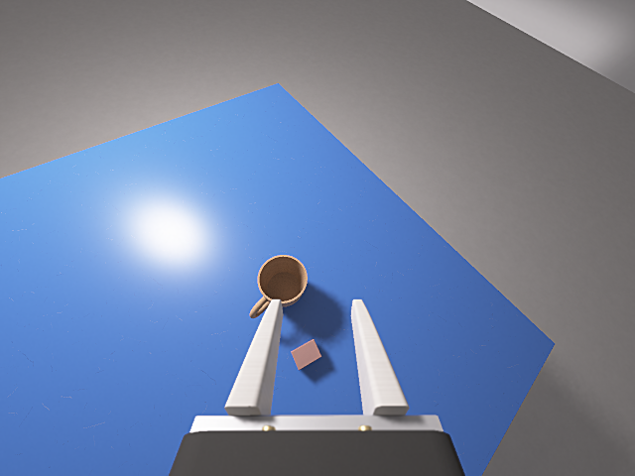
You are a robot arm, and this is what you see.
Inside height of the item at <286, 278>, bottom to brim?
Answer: 7.3 cm
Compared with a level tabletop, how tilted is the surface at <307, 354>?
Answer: 0 deg
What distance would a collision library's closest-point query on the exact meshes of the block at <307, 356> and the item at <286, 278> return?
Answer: 6.5 cm
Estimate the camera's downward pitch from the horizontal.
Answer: 64 deg
